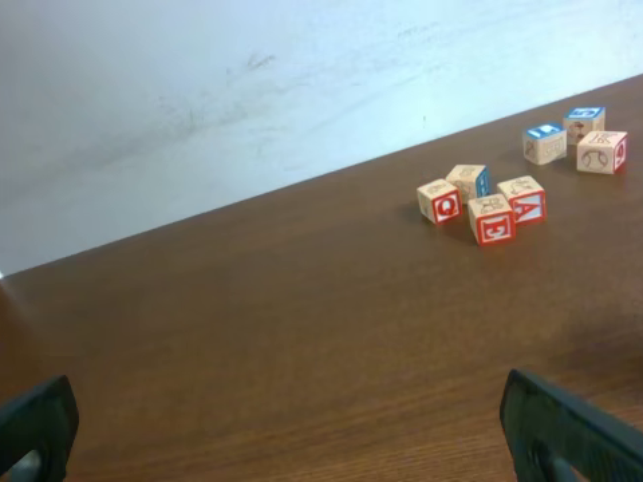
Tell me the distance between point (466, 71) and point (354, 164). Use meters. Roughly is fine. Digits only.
0.18

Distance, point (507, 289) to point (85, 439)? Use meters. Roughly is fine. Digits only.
0.35

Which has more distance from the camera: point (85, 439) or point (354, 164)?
point (354, 164)

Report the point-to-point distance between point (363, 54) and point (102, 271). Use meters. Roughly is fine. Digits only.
0.45

